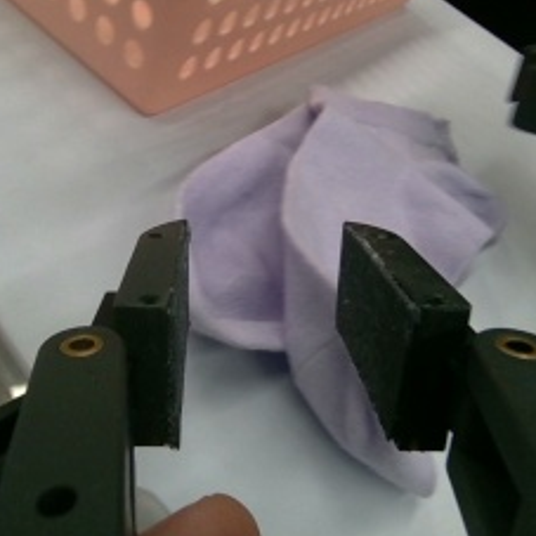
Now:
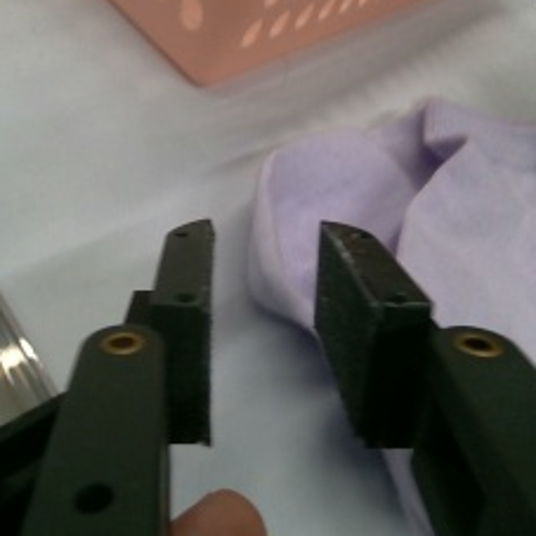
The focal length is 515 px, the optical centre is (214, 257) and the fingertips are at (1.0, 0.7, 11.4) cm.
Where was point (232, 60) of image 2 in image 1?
[174, 91]
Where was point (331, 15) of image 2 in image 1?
[262, 47]
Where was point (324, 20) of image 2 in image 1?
[256, 51]
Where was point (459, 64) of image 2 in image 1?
[391, 83]
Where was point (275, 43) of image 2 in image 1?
[212, 74]
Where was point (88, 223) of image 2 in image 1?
[58, 238]
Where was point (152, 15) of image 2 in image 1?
[101, 59]
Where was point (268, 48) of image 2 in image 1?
[206, 79]
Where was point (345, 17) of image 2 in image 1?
[277, 48]
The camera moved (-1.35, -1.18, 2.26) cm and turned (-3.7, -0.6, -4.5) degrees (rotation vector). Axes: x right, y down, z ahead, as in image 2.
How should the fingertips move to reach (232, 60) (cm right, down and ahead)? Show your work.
In image 1: (174, 91)
Lens distortion: small
Without the rotation = (174, 91) rotated by (3.7, 0.6, 4.5) degrees = (193, 51)
Parallax in x = 193 − 232 = -39 px
Pixels from centre = 193 − 214 = -21 px
Depth = (focal length × move right − pixels from centre × move ahead) ÷ parallax = (515 × (-1.35) − (-21) × 2.26) ÷ (-39) = (-695.25 − (-47.46)) ÷ (-39) = -647.79 ÷ (-39) = 16.6 cm
Right of the camera = (x − centre x) × depth ÷ focal length = (232 − 214) × 16.6 ÷ 515 = 0.6 cm
Down from the camera = (y − centre y) × depth ÷ focal length = (60 − 257) × 16.6 ÷ 515 = -6.3 cm
Offset = (right, down, depth) − fingertips = (0.6, -6.3, 16.6) − (1.0, 0.7, 11.4) = (-0.4, -7.0, 5.2) cm
Is that point where the fingertips would close? no
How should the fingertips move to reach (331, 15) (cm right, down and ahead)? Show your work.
In image 1: (262, 47)
Lens distortion: small
Without the rotation = (262, 47) rotated by (3.7, 0.6, 4.5) degrees = (287, 12)
Parallax in x = 287 − 331 = -44 px
Pixels from centre = 287 − 214 = 73 px
Depth = (focal length × move right − pixels from centre × move ahead) ÷ parallax = (515 × (-1.35) − 73 × 2.26) ÷ (-44) = (-695.25 − 164.98) ÷ (-44) = -860.23 ÷ (-44) = 19.6 cm
Right of the camera ≈ 4.5 cm
Down from the camera ≈ -9.3 cm
Offset = (right, down, depth) − fingertips = (4.5, -9.3, 19.6) − (1.0, 0.7, 11.4) = (3.5, -10.0, 8.2) cm
Is that point where the fingertips would close? no
